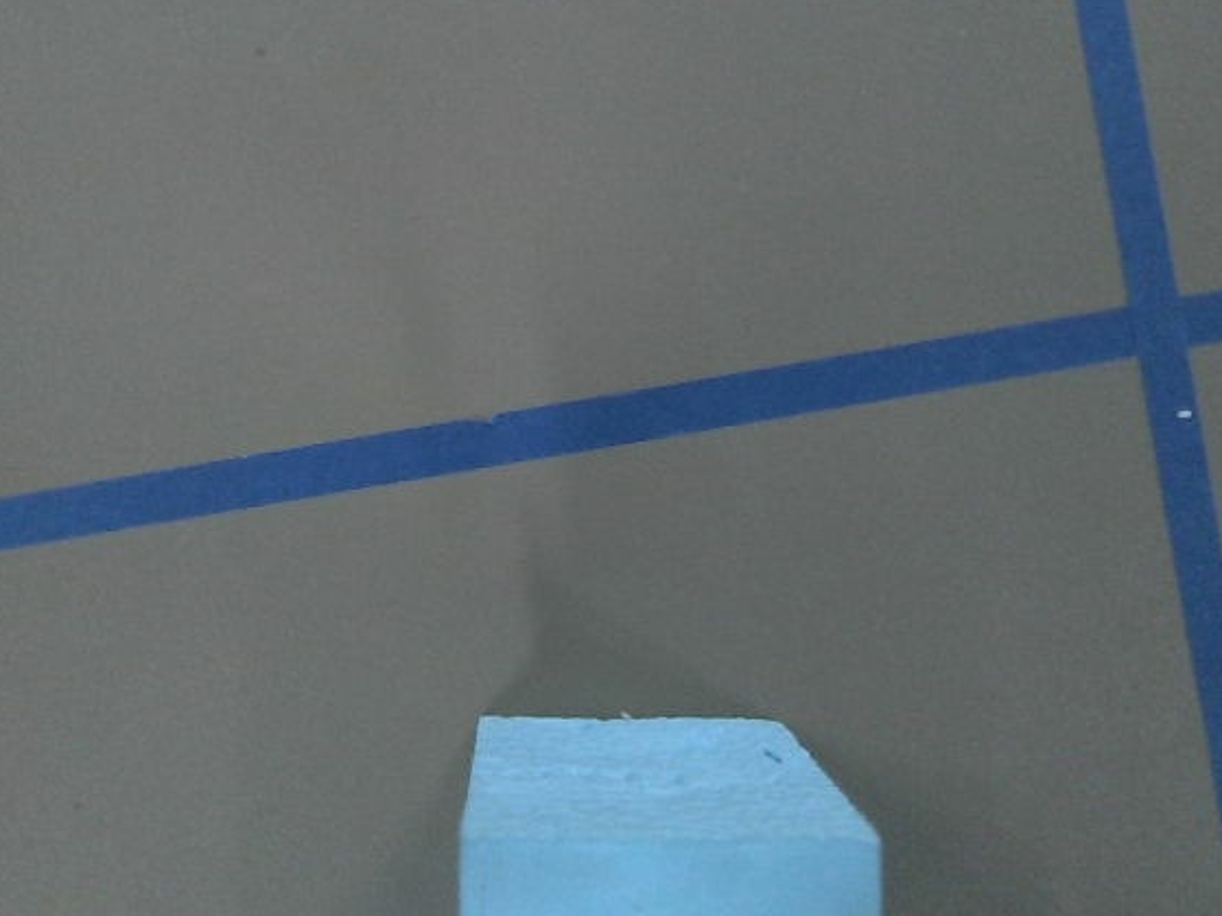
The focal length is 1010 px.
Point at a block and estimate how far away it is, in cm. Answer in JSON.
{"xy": [593, 816], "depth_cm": 14.7}
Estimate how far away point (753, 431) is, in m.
0.199
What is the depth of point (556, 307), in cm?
19.9
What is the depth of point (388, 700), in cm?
19.8
